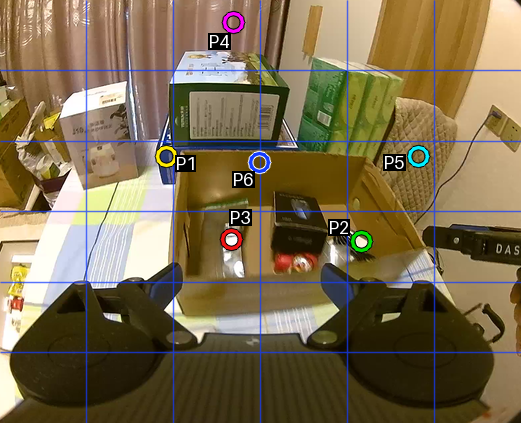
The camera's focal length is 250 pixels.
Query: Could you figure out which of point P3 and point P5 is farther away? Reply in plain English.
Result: Between point P3 and point P5, the object deeper in the scene is point P5.
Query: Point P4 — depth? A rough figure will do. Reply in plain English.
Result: The camera is separated from point P4 by 39 inches.
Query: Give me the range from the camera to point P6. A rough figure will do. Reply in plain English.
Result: In this image, the depth of point P6 is roughly 16 inches.
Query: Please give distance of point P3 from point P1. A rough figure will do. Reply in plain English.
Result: Measured point to point, point P3 and point P1 are 8 inches apart.
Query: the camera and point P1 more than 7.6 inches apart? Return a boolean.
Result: true
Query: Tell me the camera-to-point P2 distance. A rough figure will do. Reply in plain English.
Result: Looking through the camera, point P2 is about 15 inches away.
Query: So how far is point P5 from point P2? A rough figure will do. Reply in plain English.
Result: From point P5 to point P2 it is 22 inches.
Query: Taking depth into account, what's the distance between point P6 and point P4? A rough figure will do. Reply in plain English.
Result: Going straight from point P6 to point P4 covers 43 inches.
